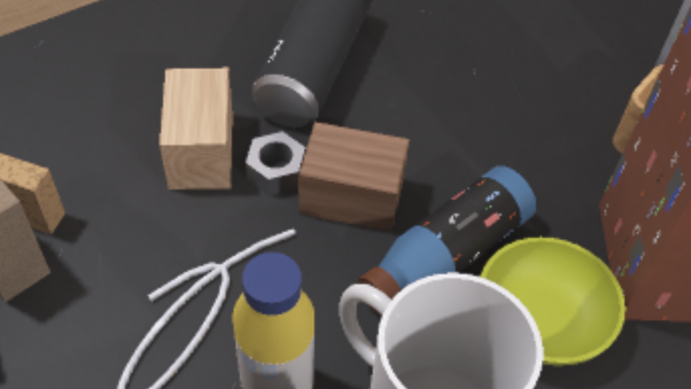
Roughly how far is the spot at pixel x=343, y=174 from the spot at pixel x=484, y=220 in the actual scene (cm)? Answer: 9.7 centimeters
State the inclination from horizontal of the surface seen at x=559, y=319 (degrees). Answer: 0°
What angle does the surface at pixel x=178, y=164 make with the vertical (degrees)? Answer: 0°
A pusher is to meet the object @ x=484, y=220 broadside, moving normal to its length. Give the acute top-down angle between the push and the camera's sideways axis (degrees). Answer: 45°
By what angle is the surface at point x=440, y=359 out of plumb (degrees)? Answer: 2°
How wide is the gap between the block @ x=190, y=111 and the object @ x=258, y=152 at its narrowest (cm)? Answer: 1.2 centimeters
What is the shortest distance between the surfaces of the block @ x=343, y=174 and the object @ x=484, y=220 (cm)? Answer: 1.7 centimeters
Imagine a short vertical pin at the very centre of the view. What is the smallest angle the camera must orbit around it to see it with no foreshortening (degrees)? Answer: 54°
